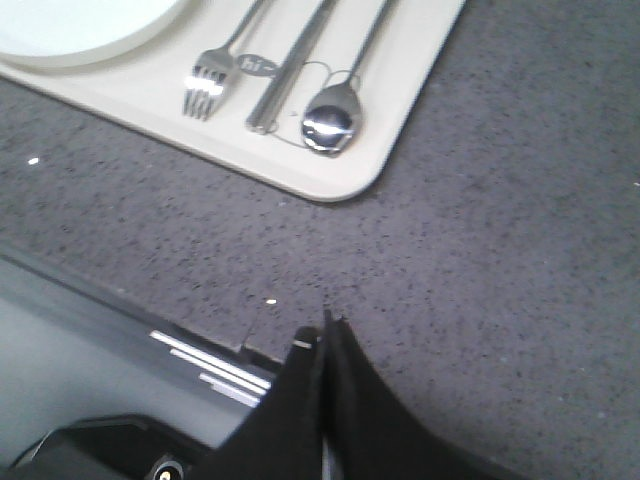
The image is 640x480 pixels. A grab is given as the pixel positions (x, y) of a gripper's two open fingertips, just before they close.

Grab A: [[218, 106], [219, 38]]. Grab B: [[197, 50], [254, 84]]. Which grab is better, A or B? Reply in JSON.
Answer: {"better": "B", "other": "slips"}

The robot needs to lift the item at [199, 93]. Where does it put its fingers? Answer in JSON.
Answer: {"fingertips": [[197, 54], [252, 76]]}

